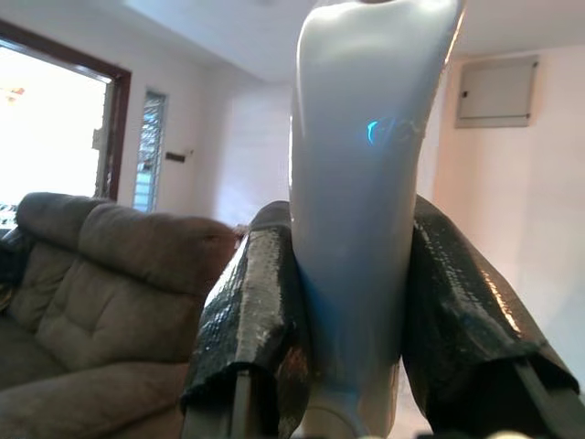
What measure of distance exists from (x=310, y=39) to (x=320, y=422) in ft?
0.231

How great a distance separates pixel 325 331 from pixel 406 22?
0.178 ft

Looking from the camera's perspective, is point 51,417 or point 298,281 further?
point 51,417

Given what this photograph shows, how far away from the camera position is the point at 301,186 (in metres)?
0.065

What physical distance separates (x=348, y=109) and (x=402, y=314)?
0.124 feet

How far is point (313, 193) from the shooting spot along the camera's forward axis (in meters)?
0.063

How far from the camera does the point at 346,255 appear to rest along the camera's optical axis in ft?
0.202

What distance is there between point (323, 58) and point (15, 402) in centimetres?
105.0

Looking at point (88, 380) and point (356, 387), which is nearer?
point (356, 387)

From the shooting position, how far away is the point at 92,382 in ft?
2.803

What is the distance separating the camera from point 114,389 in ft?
2.748

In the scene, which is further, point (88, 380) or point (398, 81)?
point (88, 380)

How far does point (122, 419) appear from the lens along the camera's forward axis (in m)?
0.799

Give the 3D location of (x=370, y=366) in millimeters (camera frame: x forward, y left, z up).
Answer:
(70, -14, -29)

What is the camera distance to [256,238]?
2.80 inches

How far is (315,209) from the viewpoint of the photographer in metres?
0.063

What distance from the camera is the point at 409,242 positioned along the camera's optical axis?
0.060 m

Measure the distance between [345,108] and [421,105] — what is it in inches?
0.49

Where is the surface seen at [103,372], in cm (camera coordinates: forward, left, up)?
(90.1, 47.8, -39.4)

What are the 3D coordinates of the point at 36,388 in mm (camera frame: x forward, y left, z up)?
(833, 595, -399)
